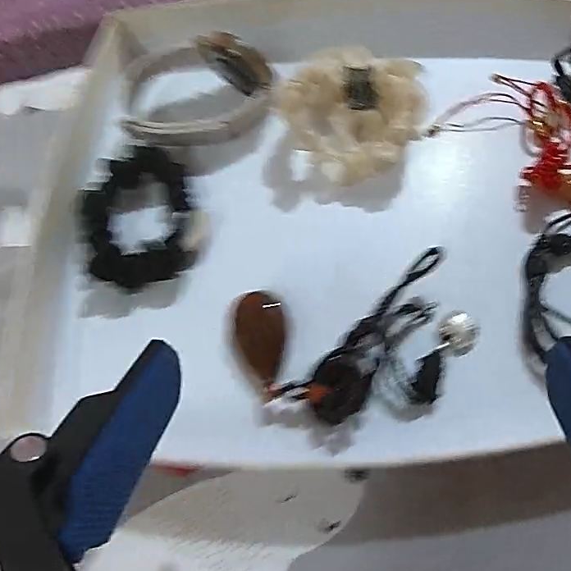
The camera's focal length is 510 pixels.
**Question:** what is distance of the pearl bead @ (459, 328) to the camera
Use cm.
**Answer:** 19.8cm

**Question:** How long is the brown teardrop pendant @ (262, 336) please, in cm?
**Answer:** 4.0cm

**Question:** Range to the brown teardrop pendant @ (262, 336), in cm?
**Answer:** 18.7cm

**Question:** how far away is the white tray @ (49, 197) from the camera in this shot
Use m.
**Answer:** 0.194m

